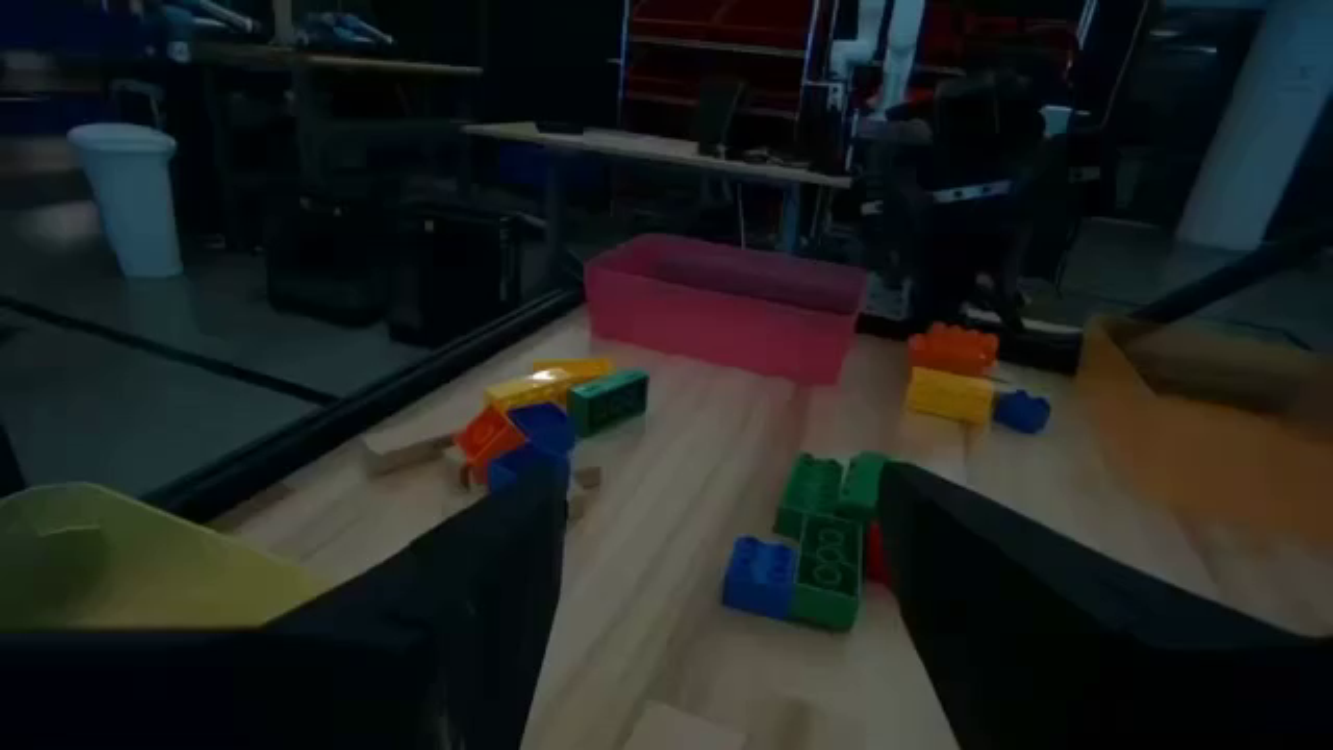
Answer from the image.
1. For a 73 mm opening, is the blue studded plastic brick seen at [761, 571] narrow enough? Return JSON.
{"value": true}
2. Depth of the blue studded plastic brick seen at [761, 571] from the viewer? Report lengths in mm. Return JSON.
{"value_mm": 330}
